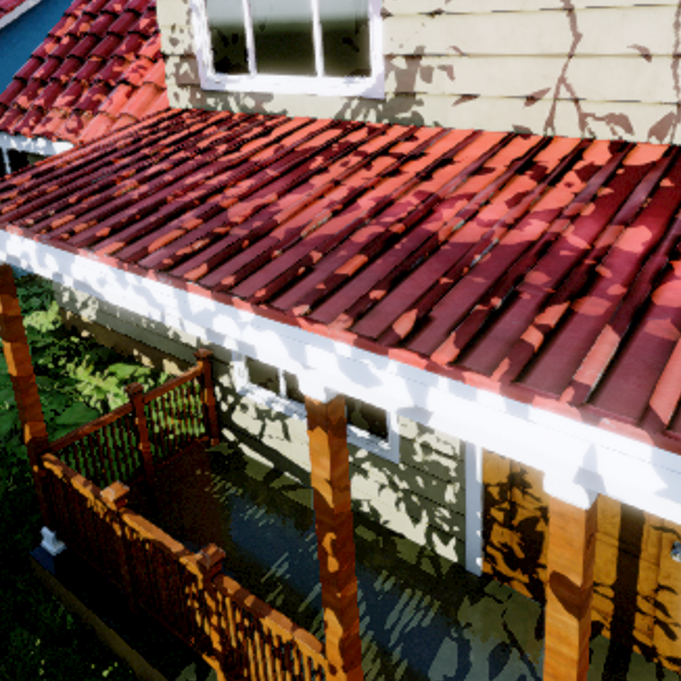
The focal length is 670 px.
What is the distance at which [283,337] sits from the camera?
2840 mm

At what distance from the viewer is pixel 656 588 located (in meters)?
4.65

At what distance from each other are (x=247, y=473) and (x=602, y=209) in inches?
194

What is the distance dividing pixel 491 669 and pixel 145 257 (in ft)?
11.9

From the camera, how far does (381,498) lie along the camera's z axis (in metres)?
6.11

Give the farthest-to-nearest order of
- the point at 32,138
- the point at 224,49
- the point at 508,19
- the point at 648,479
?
the point at 32,138
the point at 224,49
the point at 508,19
the point at 648,479

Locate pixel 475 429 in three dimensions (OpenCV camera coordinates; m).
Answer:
(0.48, 0.29, 2.43)

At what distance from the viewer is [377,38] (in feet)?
13.9

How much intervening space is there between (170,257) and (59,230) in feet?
3.53

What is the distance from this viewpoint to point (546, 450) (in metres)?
2.18

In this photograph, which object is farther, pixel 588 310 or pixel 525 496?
pixel 525 496

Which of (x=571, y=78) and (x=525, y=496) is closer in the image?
(x=571, y=78)

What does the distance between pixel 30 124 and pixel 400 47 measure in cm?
651

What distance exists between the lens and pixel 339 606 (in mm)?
3672

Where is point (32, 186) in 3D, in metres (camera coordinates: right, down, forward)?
(-2.18, -1.12, 4.77)

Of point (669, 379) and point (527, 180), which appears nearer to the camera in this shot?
point (669, 379)

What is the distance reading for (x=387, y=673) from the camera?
5.01 metres

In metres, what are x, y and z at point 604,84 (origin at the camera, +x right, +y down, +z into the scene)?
(1.47, -1.41, 3.43)

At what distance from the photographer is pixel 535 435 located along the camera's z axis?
7.16 ft

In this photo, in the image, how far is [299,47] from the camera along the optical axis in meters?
4.79

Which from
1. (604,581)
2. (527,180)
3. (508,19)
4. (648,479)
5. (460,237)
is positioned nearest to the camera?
(648,479)

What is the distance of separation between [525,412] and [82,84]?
8344 millimetres

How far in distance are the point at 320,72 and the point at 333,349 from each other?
2.89m
